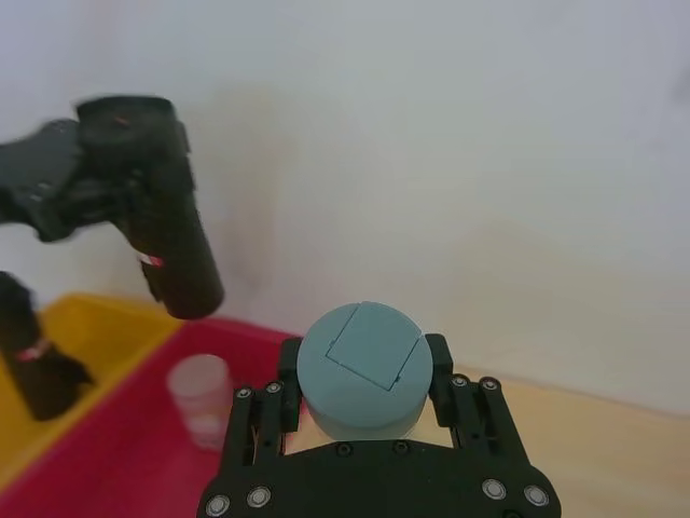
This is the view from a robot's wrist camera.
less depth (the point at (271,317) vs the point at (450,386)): point at (450,386)
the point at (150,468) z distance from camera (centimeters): 38.4
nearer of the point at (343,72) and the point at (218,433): point at (343,72)
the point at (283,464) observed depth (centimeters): 10.7
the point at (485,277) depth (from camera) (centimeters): 33.1
